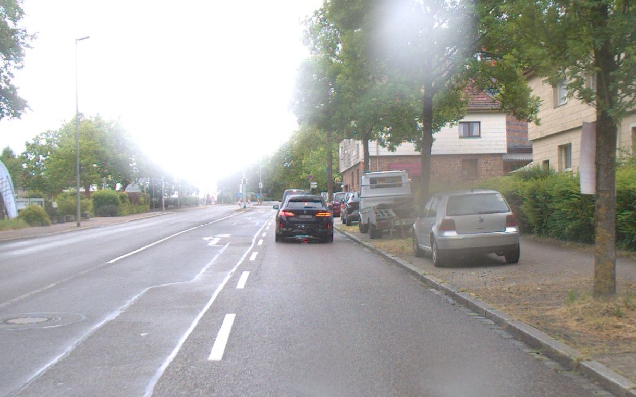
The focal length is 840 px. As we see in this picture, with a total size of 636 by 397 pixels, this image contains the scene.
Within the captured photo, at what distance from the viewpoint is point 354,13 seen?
2260cm

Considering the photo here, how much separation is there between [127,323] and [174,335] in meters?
1.03

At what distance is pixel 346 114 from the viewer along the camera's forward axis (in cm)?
3289

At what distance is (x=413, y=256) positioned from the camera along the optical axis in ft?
63.2

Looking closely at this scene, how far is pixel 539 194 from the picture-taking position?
70.5ft

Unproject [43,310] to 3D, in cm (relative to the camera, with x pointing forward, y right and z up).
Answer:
(1108, -358, -139)

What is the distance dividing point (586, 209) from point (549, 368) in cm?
1219

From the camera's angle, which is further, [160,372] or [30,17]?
[30,17]

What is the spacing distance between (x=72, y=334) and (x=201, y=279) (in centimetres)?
627

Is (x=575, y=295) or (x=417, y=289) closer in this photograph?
(x=575, y=295)

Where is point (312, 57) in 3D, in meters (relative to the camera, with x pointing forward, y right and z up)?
(36.15, -0.22, 5.80)

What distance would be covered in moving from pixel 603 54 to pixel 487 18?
9.84 meters

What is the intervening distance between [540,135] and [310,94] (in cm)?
1123

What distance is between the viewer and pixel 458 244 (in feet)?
53.3

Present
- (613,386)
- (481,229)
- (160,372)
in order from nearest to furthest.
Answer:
(613,386) → (160,372) → (481,229)

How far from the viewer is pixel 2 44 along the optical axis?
3489cm

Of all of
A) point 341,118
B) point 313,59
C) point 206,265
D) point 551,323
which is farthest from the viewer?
point 313,59

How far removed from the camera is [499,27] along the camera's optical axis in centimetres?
1986

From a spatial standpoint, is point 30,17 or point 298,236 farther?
point 30,17

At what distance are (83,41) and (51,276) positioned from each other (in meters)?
34.5

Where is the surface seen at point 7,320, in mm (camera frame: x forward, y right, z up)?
(10358, -3786, -1415)

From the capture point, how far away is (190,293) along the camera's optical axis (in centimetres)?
1304

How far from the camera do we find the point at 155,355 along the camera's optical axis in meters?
7.94
